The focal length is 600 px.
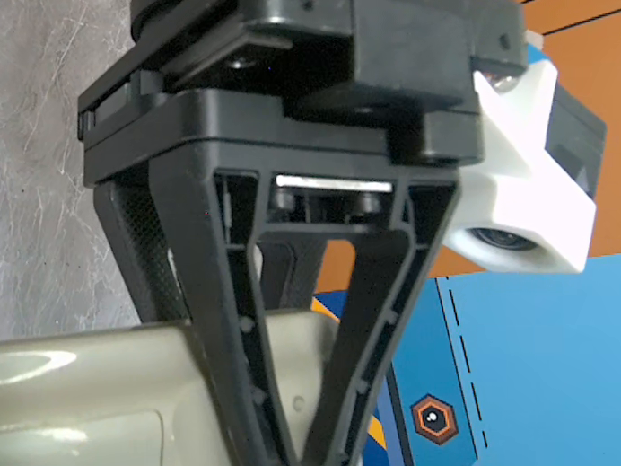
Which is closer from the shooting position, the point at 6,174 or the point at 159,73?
the point at 159,73

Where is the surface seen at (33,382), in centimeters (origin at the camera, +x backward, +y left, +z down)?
(-10.8, 5.2, 2.7)

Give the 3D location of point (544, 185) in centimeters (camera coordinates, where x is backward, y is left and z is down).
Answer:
(-18.9, -6.0, -1.4)

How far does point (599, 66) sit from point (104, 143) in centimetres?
61.0

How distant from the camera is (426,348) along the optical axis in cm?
72.5

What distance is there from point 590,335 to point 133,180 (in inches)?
24.07

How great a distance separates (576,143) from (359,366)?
10.1cm

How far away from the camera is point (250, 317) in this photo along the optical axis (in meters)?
0.122

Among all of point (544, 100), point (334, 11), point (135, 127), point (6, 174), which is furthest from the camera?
point (6, 174)

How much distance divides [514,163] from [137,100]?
0.353 ft

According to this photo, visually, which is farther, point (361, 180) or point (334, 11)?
point (361, 180)

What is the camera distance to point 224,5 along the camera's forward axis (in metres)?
0.105

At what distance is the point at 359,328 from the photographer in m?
0.143

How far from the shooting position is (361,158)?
12.8 cm

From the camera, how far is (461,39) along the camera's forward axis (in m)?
0.119

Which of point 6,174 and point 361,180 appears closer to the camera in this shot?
point 361,180

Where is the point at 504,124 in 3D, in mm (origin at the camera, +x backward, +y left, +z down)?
(-181, -49, -29)

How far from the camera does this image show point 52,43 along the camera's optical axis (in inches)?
16.38

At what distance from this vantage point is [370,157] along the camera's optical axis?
0.424 feet

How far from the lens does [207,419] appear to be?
12.8 cm

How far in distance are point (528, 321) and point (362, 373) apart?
1.899 ft

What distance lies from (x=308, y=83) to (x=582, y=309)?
2.013 feet

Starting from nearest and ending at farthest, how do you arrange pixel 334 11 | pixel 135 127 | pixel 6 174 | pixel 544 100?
pixel 334 11 → pixel 135 127 → pixel 544 100 → pixel 6 174
